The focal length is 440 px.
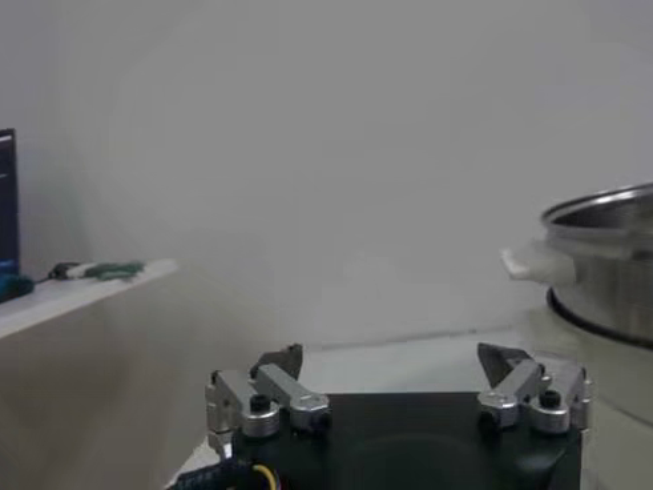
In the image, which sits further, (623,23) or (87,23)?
(87,23)

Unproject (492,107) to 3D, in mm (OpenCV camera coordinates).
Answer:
(250, -206, 634)

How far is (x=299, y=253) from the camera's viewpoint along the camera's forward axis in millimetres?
744

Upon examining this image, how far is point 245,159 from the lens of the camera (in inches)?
28.91

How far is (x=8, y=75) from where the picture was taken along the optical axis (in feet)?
2.631

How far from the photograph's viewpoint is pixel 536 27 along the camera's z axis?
23.72 inches

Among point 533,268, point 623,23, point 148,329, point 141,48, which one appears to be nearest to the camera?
point 533,268

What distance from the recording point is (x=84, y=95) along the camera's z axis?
2.552 ft

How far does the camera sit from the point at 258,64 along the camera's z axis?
27.67 inches

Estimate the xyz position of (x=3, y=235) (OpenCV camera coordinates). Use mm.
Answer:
(-497, -15, 720)

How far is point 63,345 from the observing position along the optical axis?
0.880 m

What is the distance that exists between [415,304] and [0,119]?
0.792 m

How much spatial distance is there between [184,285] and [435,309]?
1.453ft

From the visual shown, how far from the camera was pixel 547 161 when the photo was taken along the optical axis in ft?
2.067

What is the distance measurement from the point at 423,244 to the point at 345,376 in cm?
23.9

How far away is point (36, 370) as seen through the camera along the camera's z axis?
2.966 ft

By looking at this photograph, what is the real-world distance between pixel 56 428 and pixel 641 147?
3.829 feet

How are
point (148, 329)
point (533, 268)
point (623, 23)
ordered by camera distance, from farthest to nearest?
1. point (148, 329)
2. point (623, 23)
3. point (533, 268)

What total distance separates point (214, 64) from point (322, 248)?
340 mm

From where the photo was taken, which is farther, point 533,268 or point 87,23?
point 87,23

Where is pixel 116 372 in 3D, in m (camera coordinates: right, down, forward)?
(-0.397, 0.242, 0.866)

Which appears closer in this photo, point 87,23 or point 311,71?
point 311,71

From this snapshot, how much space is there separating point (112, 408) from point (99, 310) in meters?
0.197
